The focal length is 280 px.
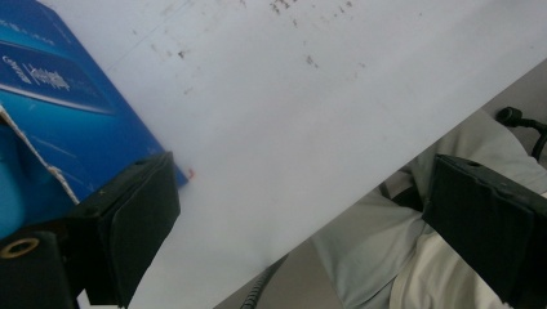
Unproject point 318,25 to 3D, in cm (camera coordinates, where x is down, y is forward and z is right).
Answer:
(-14.5, 31.1, 4.9)

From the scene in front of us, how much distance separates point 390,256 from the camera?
445mm

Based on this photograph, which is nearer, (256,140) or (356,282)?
(256,140)

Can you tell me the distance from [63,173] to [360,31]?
305mm

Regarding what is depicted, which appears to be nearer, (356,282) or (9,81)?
(9,81)

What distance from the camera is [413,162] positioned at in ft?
1.668

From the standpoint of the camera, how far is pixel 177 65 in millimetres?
316

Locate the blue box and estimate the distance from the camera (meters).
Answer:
[58, 110], 0.200 meters

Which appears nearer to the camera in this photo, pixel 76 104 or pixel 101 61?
pixel 76 104

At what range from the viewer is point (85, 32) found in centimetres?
31.5

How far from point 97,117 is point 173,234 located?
0.163 metres

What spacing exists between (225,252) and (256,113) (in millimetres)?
170

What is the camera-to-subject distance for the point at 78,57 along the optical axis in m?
0.283

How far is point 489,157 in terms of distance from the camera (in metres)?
0.438

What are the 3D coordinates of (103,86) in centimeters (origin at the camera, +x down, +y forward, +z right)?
(-7.1, 29.0, -17.8)

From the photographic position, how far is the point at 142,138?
292 mm

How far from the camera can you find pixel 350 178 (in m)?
0.326

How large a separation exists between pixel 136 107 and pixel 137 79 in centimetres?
3.2
